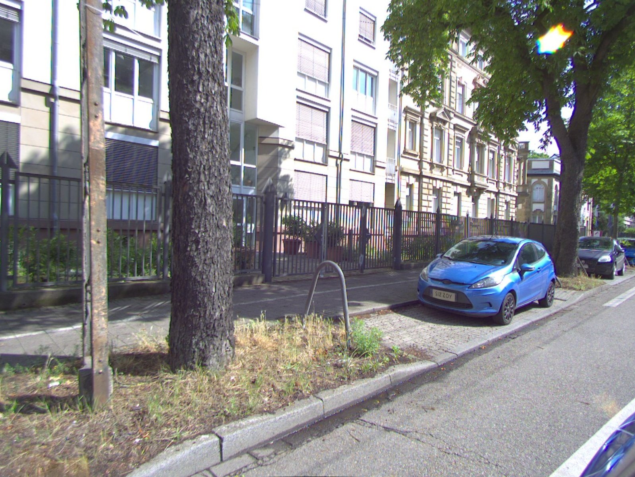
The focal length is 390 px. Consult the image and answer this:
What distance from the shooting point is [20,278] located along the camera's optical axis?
24.2 feet

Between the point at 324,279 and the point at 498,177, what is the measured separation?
28.5 metres

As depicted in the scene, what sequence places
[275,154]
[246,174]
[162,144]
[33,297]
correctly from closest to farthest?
[33,297] → [162,144] → [275,154] → [246,174]

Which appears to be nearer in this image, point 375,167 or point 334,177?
point 334,177

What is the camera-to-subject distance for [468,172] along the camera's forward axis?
2958 centimetres

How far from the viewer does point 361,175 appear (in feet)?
68.1

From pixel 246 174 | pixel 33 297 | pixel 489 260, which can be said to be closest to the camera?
pixel 33 297

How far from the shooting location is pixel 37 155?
428 inches

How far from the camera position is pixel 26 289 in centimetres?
674

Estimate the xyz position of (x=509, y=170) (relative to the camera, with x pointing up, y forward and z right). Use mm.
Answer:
(5876, 35386, 17203)

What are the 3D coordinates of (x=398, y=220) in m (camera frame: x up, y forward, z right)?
(0.58, 13.01, 2.66)

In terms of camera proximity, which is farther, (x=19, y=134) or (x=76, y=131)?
(x=76, y=131)

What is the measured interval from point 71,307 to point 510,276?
7.26m

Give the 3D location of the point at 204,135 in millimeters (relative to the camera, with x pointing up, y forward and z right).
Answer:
(864, 3434, -989)

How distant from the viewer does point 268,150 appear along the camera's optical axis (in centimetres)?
1673

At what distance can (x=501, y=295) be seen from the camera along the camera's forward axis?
6655mm

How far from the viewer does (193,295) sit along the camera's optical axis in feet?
24.2

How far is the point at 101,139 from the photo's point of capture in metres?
2.77

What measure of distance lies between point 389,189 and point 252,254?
1396 centimetres

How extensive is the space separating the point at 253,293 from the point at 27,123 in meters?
8.37

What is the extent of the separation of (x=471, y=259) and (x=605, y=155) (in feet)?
55.5

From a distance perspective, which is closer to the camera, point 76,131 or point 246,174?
point 76,131

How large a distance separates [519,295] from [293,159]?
1210 centimetres
